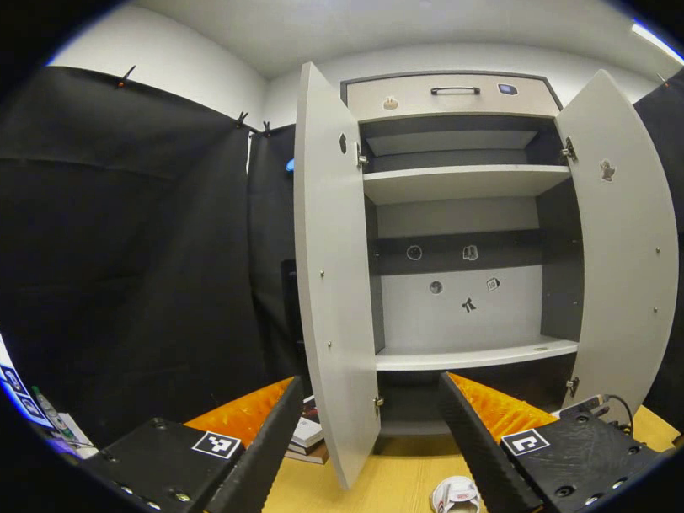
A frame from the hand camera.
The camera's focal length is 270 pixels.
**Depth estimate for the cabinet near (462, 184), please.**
Approximately 55.8 cm

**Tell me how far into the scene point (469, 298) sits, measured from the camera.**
Approximately 69.0 cm

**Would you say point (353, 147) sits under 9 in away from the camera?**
No

